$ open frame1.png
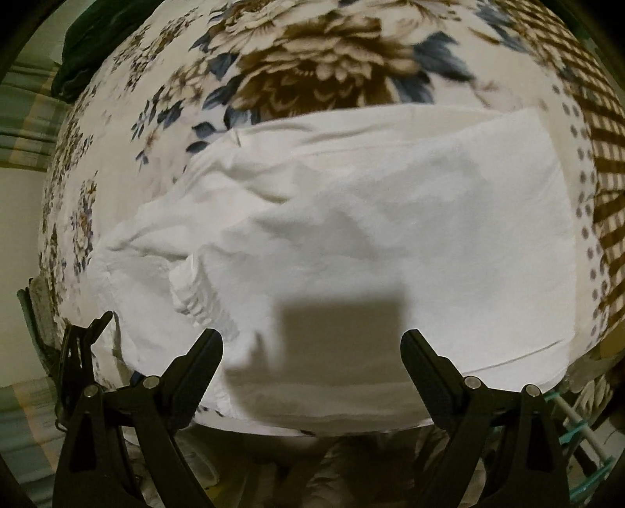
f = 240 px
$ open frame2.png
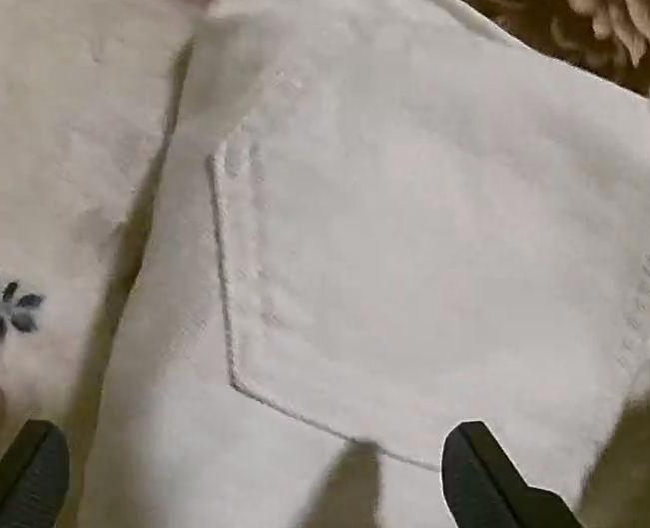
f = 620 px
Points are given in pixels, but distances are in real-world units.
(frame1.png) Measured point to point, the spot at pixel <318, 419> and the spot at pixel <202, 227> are 193 mm apart.
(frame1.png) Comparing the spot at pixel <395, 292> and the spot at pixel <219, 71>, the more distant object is the spot at pixel <219, 71>.
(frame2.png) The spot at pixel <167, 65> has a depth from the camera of 199 mm.
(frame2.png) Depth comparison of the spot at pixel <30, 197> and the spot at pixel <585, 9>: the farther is the spot at pixel <585, 9>.
